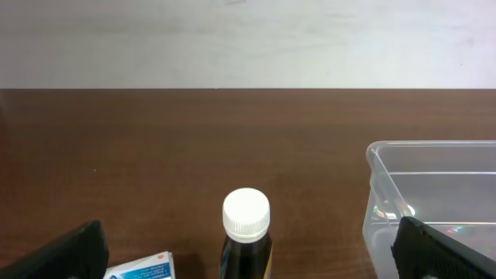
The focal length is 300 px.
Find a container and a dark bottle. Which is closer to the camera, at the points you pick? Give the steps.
Container: pixel (468, 185), depth: about 28.1 cm
Dark bottle: pixel (245, 262), depth: about 18.8 cm
Comparison: 18.8 < 28.1
Closer: dark bottle
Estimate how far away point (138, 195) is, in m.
0.354
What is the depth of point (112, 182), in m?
0.374
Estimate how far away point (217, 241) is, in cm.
29.7
